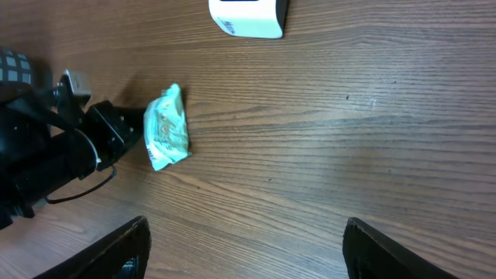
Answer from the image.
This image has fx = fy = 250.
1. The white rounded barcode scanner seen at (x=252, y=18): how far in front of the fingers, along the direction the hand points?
Around 25.7 cm forward.
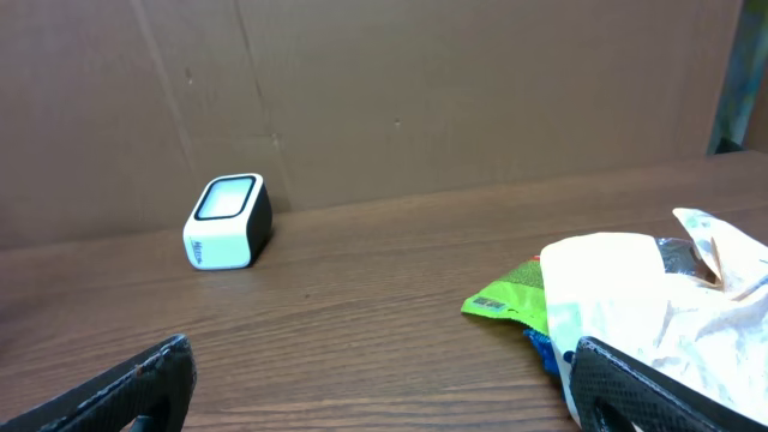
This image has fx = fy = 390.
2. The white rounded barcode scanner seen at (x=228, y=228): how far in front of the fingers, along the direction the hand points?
Around 36.5 cm forward.
